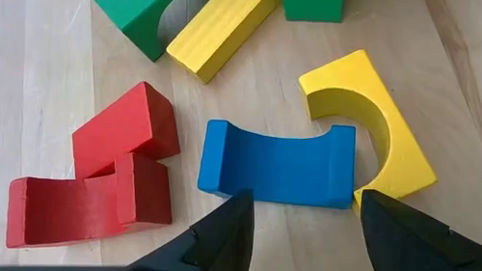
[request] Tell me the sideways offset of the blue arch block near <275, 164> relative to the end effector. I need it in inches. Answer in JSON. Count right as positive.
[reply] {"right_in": -0.5}
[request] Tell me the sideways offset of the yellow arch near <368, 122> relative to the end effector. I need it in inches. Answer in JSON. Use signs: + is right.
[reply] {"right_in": 1.1}
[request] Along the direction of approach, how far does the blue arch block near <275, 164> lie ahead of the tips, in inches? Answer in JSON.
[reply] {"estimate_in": 1.2}
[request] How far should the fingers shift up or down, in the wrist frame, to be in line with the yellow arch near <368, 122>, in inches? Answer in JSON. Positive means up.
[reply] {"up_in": 0.8}
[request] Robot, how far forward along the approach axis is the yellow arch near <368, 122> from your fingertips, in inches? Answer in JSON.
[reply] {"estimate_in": 1.5}
